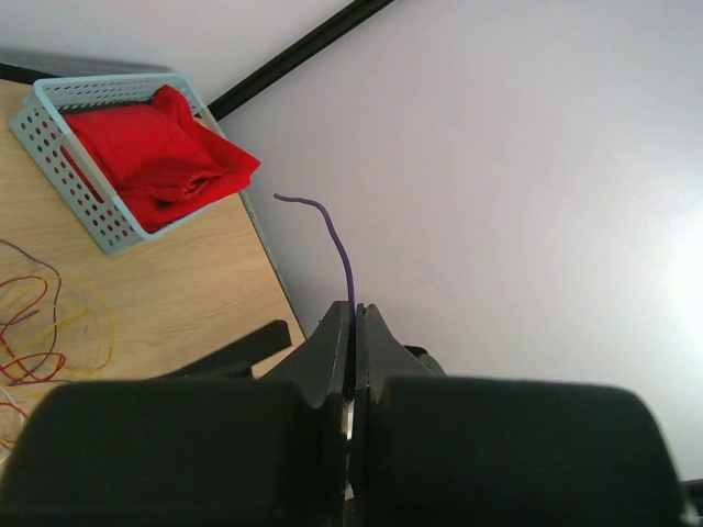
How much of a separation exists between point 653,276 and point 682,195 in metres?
0.133

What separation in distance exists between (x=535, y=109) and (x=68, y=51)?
70.7 cm

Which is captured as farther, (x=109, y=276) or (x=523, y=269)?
(x=523, y=269)

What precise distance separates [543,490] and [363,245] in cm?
84.3

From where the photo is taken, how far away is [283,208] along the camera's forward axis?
916mm

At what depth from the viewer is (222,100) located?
89.6cm

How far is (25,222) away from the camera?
18.85 inches

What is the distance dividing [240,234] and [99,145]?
0.315 meters

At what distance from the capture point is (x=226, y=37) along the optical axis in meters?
0.707

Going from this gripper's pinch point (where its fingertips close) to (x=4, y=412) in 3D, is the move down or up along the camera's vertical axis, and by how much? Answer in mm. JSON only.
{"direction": "down", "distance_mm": 120}

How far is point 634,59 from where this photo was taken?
2.153 feet

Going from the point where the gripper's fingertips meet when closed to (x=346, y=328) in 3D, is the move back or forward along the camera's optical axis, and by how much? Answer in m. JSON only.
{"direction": "back", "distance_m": 0.036}

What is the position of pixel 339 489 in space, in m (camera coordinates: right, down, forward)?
(-0.002, 0.037, 0.070)

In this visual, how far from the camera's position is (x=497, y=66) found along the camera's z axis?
724 mm

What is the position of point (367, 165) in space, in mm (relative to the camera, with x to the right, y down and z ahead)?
(30, -193, 835)

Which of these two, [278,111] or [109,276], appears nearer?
[109,276]

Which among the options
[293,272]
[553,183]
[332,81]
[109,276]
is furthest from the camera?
[293,272]

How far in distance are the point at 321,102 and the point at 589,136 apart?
48.5cm

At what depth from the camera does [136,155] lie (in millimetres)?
591

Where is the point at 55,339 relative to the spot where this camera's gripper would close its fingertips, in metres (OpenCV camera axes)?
(-0.313, 0.063, 0.309)

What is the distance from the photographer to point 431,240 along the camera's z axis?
0.820 metres

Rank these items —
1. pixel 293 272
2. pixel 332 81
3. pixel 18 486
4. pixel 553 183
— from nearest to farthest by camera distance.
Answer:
pixel 18 486, pixel 553 183, pixel 332 81, pixel 293 272

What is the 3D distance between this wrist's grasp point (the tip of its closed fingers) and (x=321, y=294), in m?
0.779

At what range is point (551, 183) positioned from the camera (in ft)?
2.394

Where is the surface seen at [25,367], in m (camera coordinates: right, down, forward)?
(-0.326, 0.103, 0.424)

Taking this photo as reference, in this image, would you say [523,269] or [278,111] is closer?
[523,269]

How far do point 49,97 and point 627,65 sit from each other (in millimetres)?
808
